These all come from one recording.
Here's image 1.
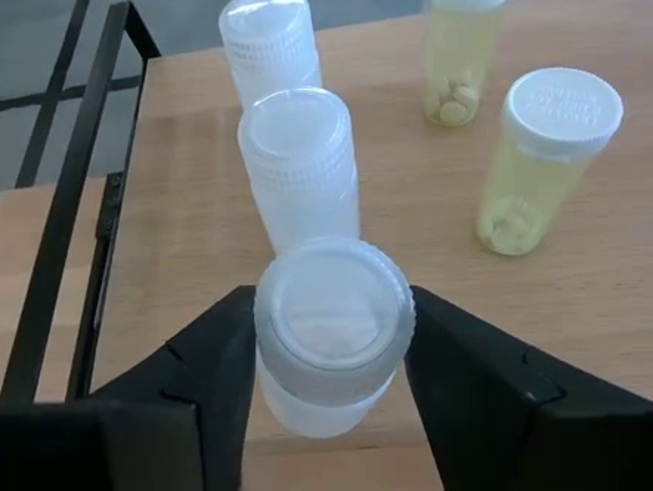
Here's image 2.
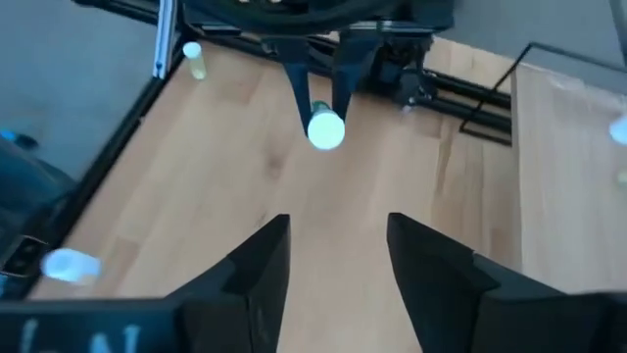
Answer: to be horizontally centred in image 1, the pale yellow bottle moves left.
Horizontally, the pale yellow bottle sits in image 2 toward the left.
